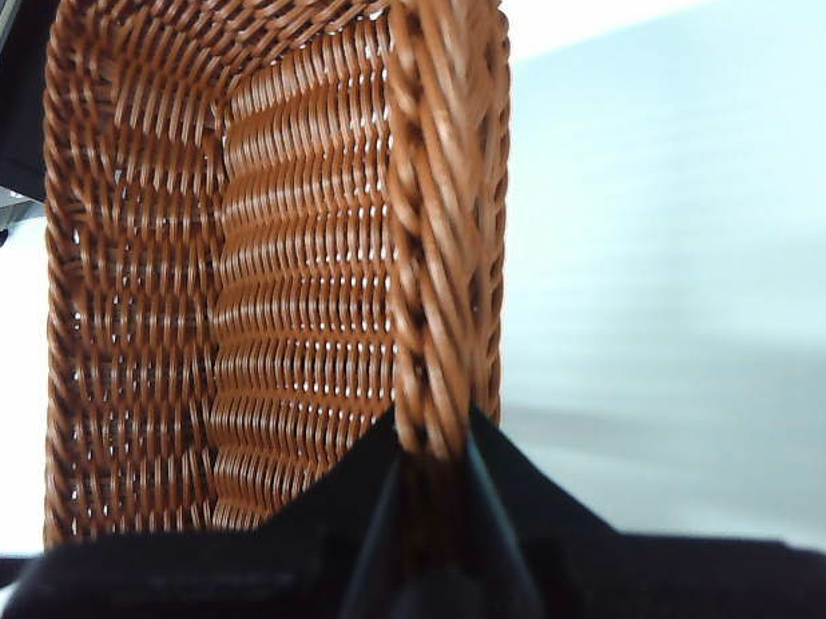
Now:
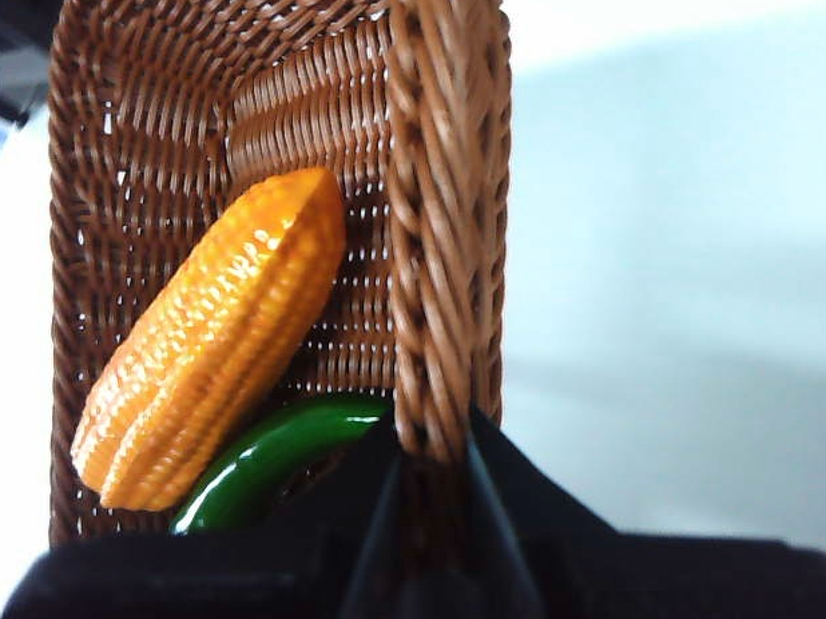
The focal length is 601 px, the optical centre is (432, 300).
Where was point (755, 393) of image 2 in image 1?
[571, 403]
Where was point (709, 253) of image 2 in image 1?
[534, 290]
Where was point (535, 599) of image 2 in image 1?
on the gripper
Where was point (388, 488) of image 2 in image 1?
on the gripper
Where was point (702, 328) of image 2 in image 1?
[532, 353]
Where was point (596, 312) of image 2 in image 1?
hidden
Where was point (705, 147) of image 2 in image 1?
[529, 203]
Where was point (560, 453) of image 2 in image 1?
hidden
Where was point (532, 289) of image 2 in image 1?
hidden
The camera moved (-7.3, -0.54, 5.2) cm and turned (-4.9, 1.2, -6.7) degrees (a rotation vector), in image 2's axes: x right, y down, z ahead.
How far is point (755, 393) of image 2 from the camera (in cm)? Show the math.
Same point in image 1: (571, 403)
Lens distortion: small
With the camera's turn undone = (571, 403) rotated by (4.9, -1.2, 6.7) degrees = (546, 365)
Shift in x = 546 - 755 = -209 px
Pixels from centre = 546 - 432 = 114 px
Depth = (focal length * move right - pixels from centre * move ahead) / shift = (601 * (-7.3) - 114 * 5.2) / (-209) = (-4387.3 - 592.8) / (-209) = -4980.1 / (-209) = 23.8 cm
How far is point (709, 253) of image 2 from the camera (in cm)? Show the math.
Same point in image 1: (534, 290)
Lens distortion: small
With the camera's turn undone = (534, 290) rotated by (4.9, -1.2, 6.7) degrees = (525, 250)
Shift in x = 525 - 709 = -184 px
Pixels from centre = 525 - 432 = 93 px
Depth = (focal length * move right - pixels from centre * move ahead) / shift = (601 * (-7.3) - 93 * 5.2) / (-184) = (-4387.3 - 483.6) / (-184) = -4870.9 / (-184) = 26.5 cm
